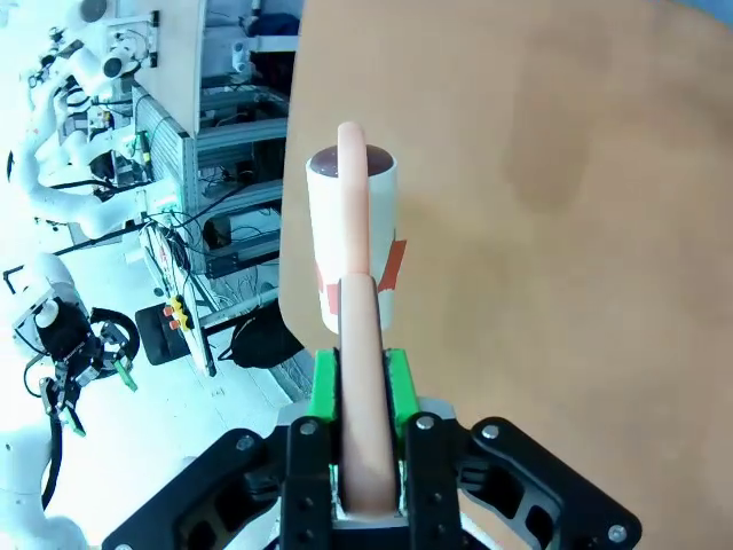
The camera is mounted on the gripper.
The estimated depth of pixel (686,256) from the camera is 211 millimetres.
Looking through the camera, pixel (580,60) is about 224 millimetres away.
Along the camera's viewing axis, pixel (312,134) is 479 millimetres out.
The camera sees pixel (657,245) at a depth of 225 millimetres.
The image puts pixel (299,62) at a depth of 452 millimetres.
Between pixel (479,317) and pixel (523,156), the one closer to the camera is pixel (523,156).
